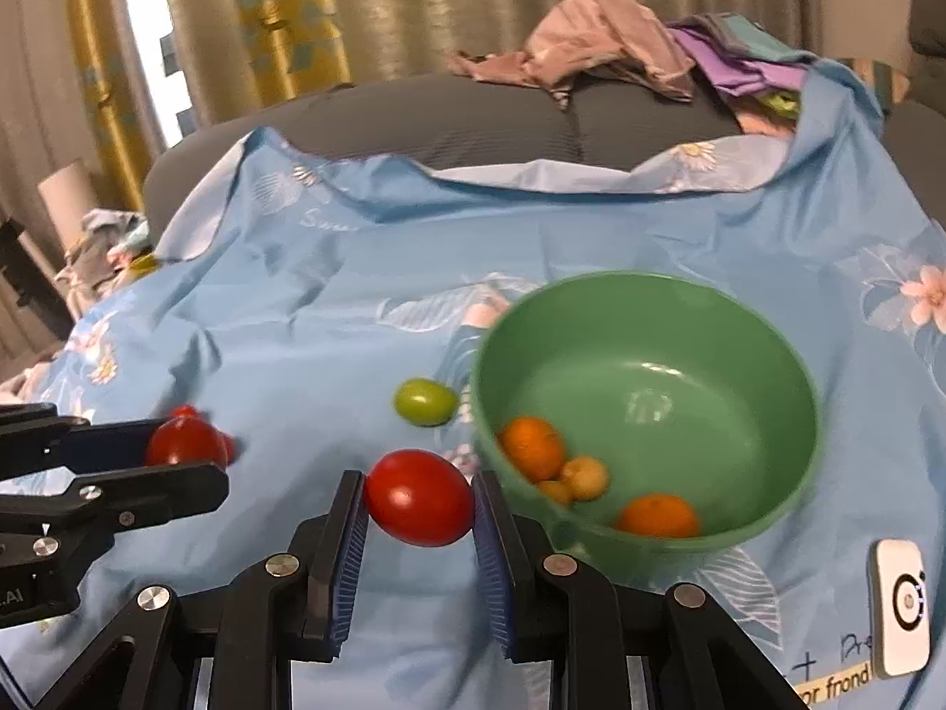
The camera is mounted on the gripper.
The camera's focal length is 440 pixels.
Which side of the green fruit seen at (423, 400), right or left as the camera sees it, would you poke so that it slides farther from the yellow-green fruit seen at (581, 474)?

right

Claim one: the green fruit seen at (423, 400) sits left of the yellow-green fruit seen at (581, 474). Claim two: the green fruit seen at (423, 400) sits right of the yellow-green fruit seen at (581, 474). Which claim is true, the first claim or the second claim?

the first claim

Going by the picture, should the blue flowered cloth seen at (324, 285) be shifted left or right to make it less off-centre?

right

